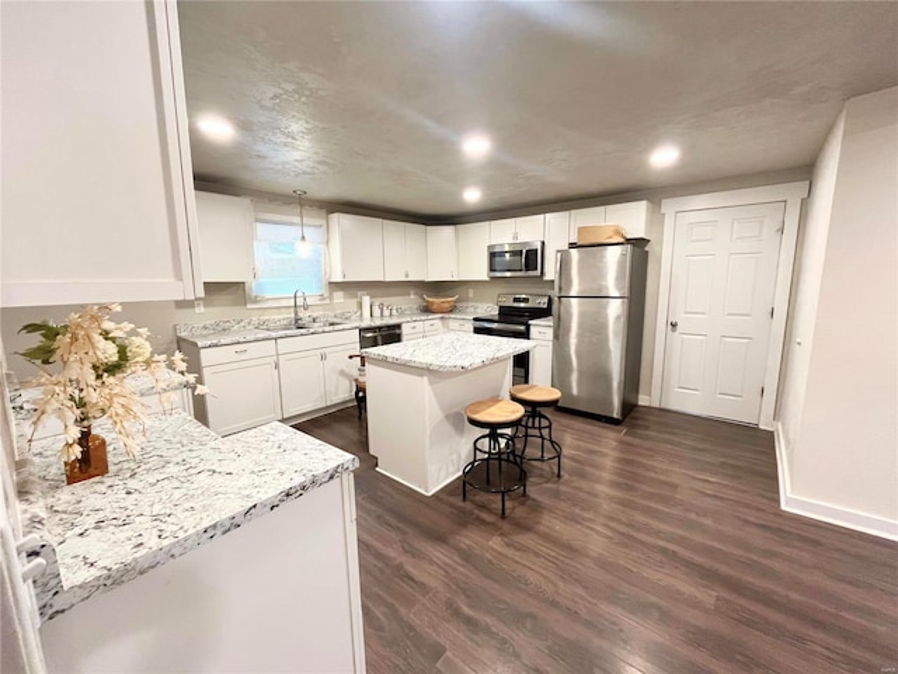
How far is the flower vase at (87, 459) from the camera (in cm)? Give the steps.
Edge pixels: (86, 427), (86, 480)
Real size ≈ 13.7 cm
Apparent size = 480 - 427 = 53 px
Focal length ≈ 370 px
Depth = focal length · real size / apparent size = 370 · 13.7 / 53 = 95.6 cm
